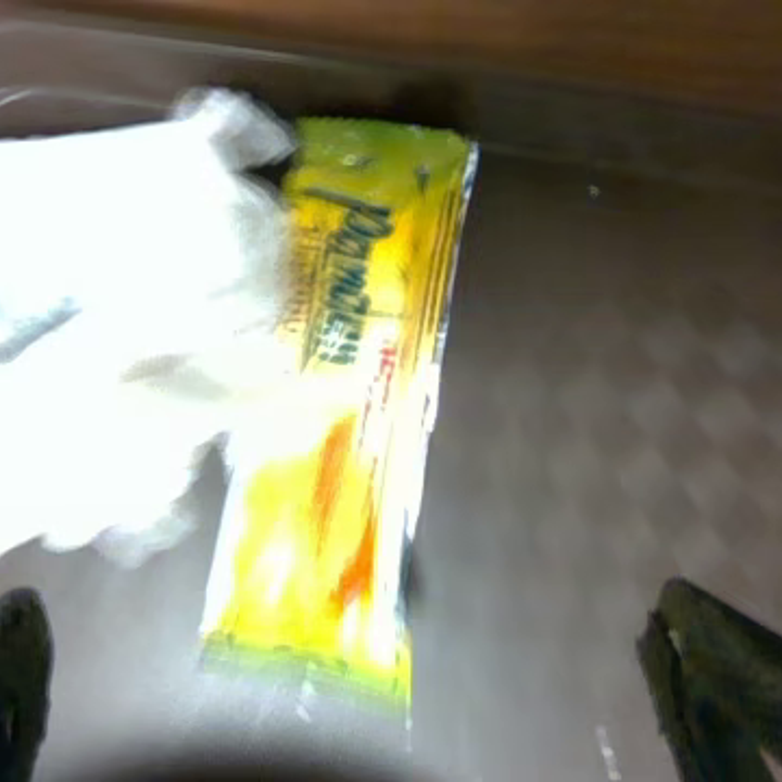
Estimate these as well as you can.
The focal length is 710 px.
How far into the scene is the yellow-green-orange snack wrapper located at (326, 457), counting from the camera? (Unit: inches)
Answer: About 6.6 in
